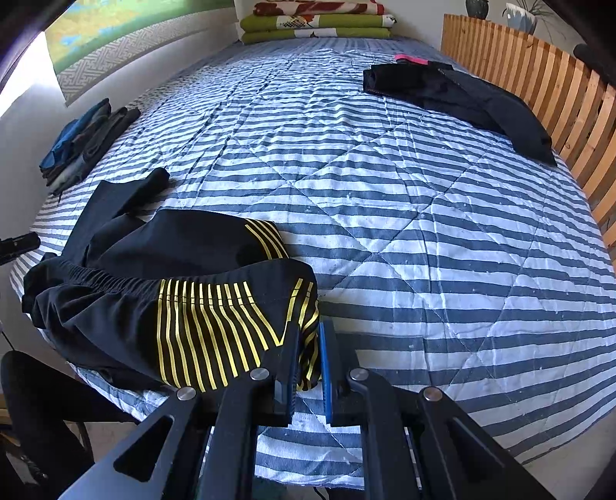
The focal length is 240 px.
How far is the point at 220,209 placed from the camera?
214mm

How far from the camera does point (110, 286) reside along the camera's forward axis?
0.15 metres

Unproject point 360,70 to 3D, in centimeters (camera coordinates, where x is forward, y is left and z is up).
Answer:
(38.1, -11.4, 43.2)

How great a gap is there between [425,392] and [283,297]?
3.51 inches

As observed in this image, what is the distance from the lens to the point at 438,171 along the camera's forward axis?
21.3cm

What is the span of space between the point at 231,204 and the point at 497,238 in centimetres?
25.7

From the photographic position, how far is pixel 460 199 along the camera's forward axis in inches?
7.62

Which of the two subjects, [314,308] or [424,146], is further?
[424,146]

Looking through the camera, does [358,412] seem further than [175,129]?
No

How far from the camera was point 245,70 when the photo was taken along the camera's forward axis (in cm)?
47.6

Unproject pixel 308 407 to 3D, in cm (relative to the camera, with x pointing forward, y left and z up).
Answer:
(12.7, 0.0, -8.6)

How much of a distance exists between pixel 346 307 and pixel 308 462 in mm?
106

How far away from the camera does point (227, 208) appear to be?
21.3 centimetres

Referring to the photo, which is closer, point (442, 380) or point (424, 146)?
point (442, 380)

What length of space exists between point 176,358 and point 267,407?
3.28 inches

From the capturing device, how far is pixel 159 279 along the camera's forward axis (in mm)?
144

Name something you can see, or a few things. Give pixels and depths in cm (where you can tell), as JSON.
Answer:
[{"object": "wooden slatted rail", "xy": [558, 89]}, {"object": "striped quilt", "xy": [423, 230], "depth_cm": 17.9}]

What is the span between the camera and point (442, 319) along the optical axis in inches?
5.68
